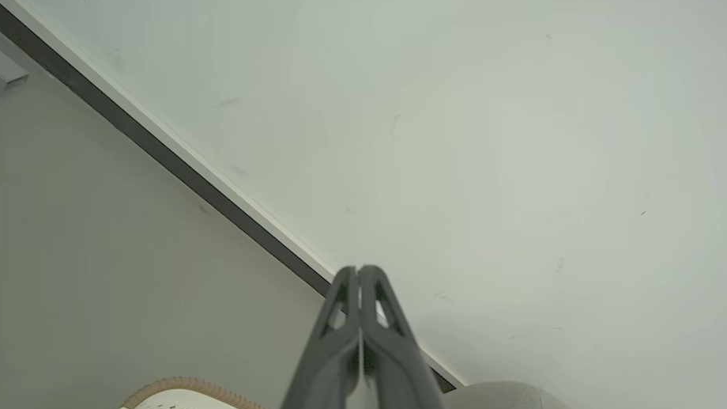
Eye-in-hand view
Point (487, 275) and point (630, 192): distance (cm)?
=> 28 cm
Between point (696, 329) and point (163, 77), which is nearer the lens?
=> Point (163, 77)
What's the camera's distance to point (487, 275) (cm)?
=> 78 cm
